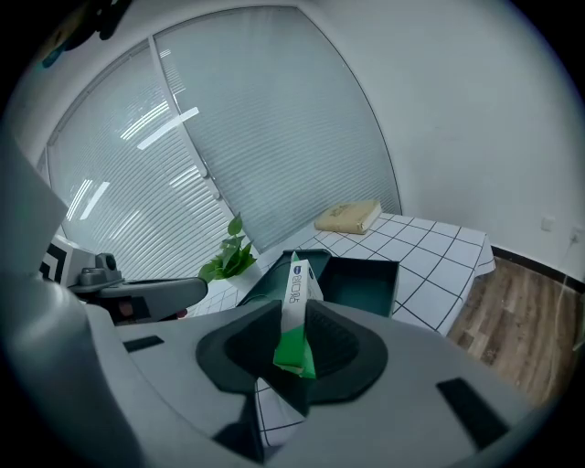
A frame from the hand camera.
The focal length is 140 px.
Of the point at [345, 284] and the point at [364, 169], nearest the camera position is the point at [345, 284].
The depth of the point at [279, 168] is 61 centimeters.
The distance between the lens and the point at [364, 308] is 21 centimeters.
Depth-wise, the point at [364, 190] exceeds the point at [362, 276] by 53 centimeters.
